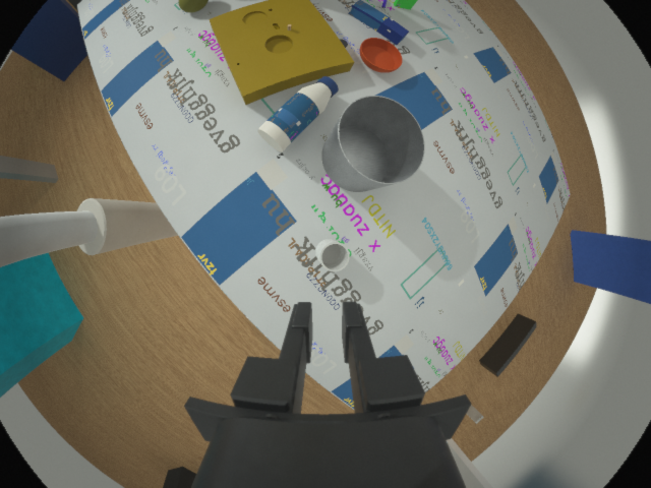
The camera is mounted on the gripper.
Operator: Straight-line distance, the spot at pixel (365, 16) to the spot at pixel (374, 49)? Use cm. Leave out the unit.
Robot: 7.7
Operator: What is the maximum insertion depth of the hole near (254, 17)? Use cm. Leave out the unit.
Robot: 0.4
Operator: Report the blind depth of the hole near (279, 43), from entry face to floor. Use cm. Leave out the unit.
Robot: 0.9
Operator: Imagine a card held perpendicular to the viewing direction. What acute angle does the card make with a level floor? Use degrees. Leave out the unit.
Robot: 13
